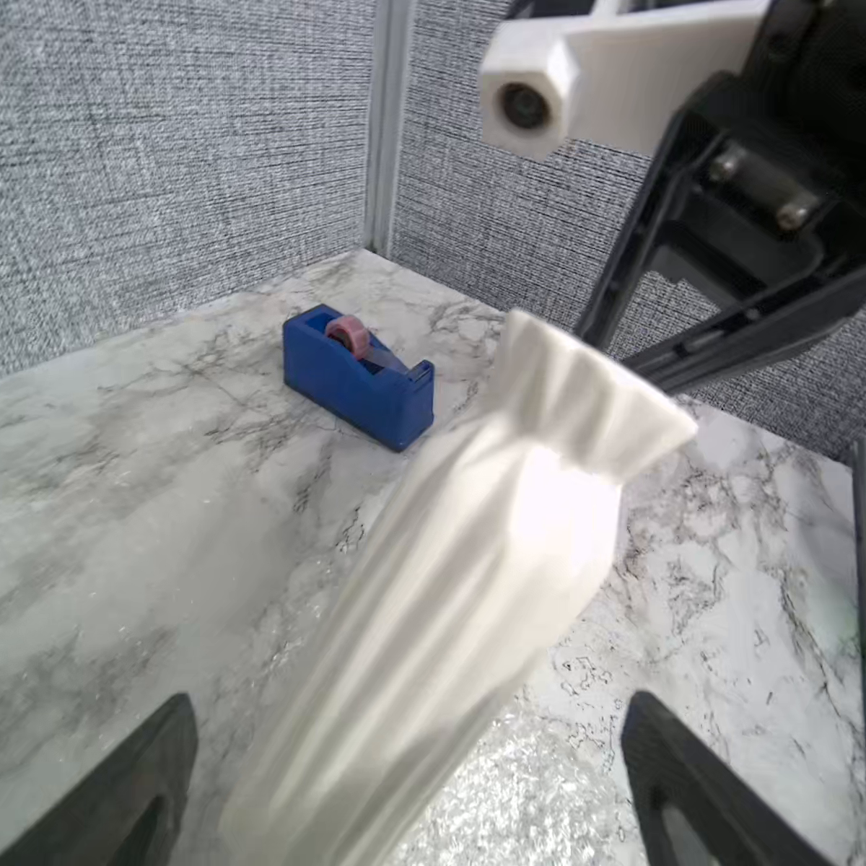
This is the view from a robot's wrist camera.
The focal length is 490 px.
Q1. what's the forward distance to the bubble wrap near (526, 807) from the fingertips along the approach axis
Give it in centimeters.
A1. around 8.2 cm

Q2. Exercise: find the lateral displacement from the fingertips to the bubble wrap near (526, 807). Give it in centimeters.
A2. right by 6.7 cm

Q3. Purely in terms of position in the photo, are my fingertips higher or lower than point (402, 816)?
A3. higher

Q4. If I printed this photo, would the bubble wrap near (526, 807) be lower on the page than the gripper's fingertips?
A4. yes

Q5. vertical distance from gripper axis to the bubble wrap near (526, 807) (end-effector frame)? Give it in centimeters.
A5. down by 18.6 cm

